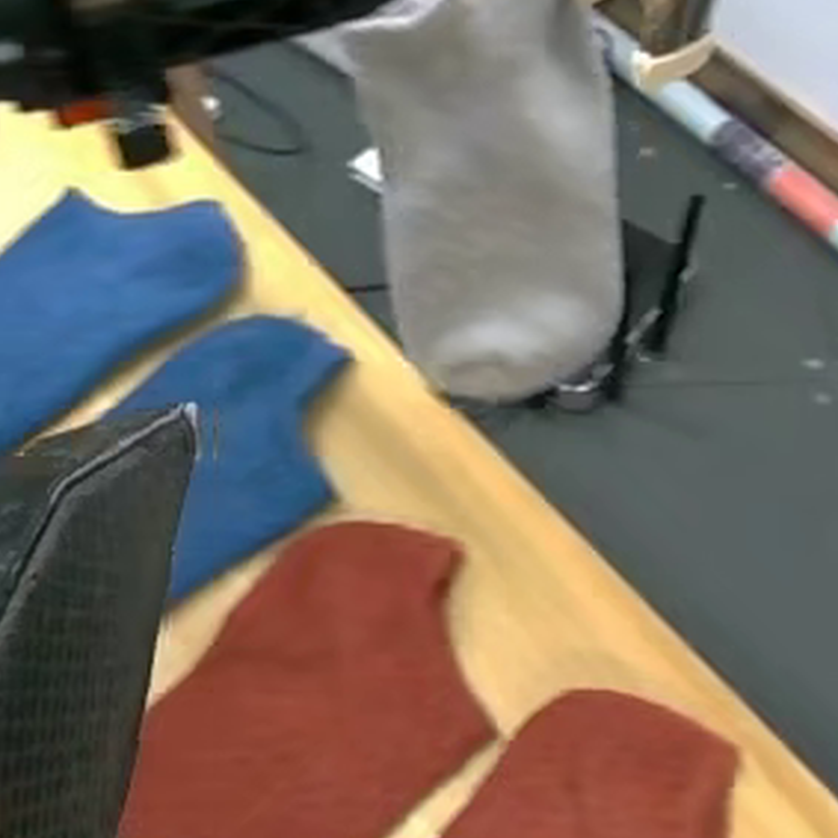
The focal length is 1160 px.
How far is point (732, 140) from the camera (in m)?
1.345
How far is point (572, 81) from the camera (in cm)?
33.7
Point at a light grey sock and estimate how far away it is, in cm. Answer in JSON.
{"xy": [481, 78], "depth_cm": 31.9}
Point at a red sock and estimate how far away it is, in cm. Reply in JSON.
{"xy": [330, 712], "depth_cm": 36.1}
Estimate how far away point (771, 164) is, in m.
1.317
